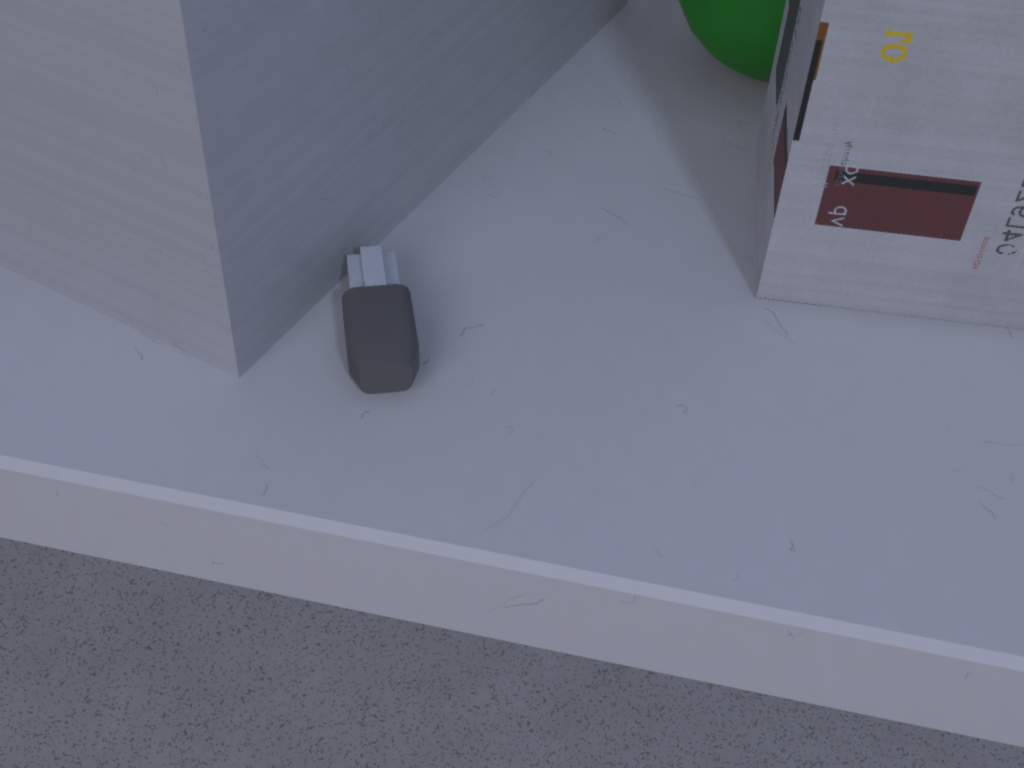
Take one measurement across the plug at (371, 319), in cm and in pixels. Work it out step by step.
Physical size ~ 1.6 cm
Edges: (344, 323), (413, 315)
Size in the image = sqrt((413 - 344)**2 + (323 - 315)**2) = 69 px
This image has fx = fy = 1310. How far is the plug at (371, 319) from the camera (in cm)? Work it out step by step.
Depth = focal length * physical size / size in the image = 1310 * 1.6 / 69 = 30.4 cm
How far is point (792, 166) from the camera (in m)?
0.29
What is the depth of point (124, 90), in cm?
25.3
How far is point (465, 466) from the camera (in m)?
0.28
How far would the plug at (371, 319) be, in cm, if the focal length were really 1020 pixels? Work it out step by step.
Depth = focal length * physical size / size in the image = 1020 * 1.6 / 69 = 23.7 cm
